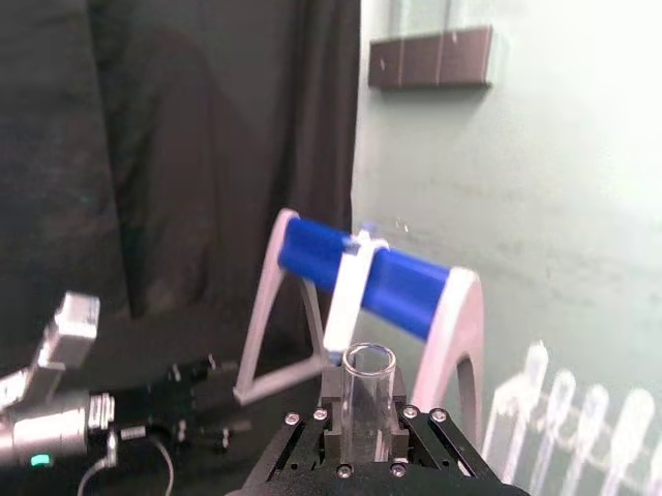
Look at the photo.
Depth-wise, the spot at (180, 143) or the spot at (273, 400): which comes first?
=> The spot at (273, 400)
Do you think the spot at (537, 383) or the spot at (241, 335) is closer to the camera?
=> The spot at (537, 383)
Is the spot at (100, 476) more remote from the camera than the spot at (417, 121)? True or false?
=> False
